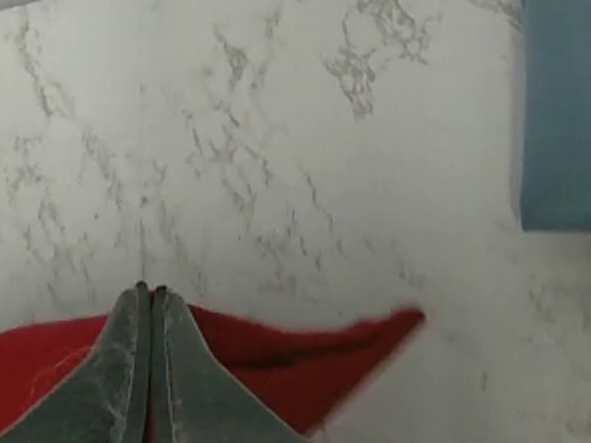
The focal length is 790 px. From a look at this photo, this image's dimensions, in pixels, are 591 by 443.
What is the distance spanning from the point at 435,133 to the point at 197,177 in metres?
0.155

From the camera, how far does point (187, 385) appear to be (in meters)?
0.098

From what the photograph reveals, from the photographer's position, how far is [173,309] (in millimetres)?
134

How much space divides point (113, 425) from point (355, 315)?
39.9cm

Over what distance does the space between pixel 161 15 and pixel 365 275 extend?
0.802ft

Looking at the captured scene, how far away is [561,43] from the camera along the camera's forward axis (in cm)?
43.2

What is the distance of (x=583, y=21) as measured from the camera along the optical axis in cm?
42.7

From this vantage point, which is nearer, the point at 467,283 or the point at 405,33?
the point at 467,283

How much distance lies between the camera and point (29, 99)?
0.576m

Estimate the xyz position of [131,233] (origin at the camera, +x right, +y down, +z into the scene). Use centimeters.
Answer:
(-11.2, 0.8, 52.7)

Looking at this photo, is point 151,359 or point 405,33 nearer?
point 151,359

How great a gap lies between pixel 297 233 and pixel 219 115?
0.101m

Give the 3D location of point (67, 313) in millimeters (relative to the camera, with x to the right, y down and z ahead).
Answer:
(-157, 64, 523)

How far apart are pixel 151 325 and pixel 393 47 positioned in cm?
42.0

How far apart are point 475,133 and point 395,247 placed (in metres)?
0.083

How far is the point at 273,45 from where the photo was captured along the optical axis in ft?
1.760

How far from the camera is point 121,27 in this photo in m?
0.571

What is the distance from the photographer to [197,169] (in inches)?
20.76

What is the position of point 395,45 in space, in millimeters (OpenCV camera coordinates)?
(62, -113, 515)

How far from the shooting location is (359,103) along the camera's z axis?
0.511 meters

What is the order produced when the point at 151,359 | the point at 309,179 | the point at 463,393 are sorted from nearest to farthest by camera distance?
the point at 151,359
the point at 463,393
the point at 309,179

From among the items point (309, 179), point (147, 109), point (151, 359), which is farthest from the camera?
point (147, 109)

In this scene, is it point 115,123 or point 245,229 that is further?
point 115,123
